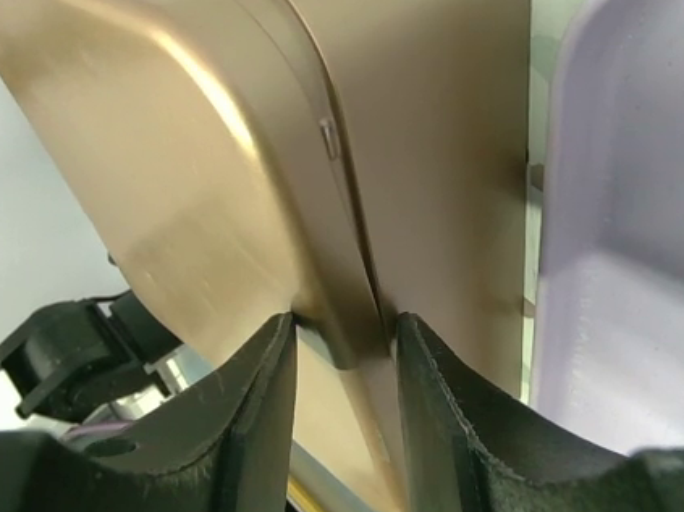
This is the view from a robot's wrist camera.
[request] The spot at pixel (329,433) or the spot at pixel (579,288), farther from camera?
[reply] spot at pixel (329,433)
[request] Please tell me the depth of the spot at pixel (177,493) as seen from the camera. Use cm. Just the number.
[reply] 5.0
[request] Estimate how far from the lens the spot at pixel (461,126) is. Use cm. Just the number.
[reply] 13.0
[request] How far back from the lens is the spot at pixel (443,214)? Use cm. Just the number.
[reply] 13.8
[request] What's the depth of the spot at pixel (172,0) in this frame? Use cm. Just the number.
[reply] 10.3
